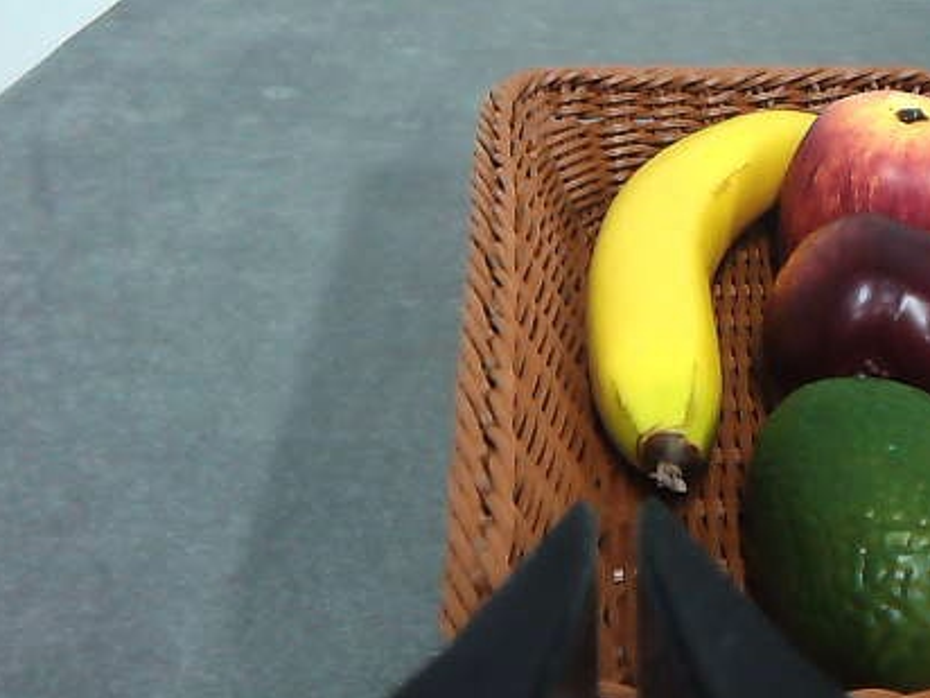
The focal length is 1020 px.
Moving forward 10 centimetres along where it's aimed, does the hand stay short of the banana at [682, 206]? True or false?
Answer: true
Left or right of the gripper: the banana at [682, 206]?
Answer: right
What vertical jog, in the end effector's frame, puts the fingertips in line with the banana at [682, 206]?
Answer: 2.2 centimetres down
